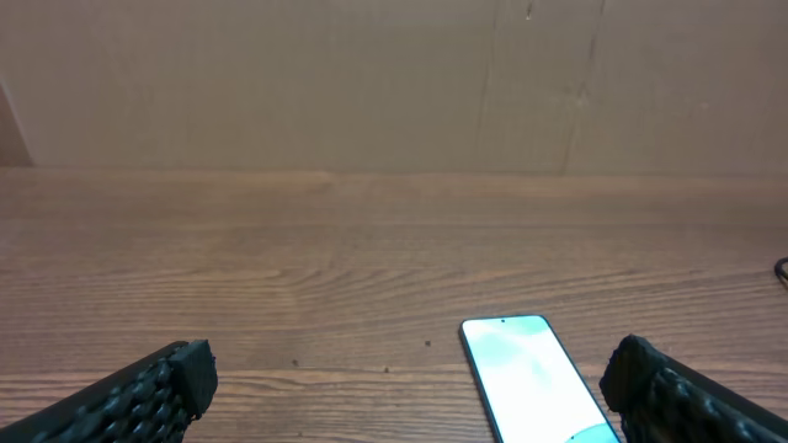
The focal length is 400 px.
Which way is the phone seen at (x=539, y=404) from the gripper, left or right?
right
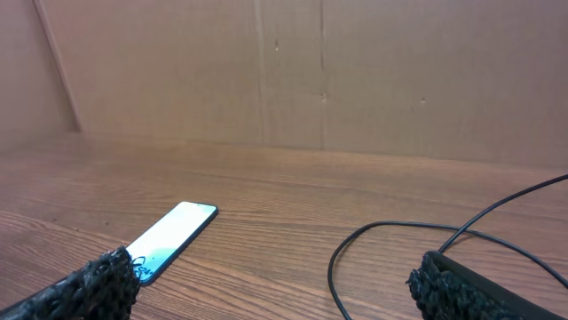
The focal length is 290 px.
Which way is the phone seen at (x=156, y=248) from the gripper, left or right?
left
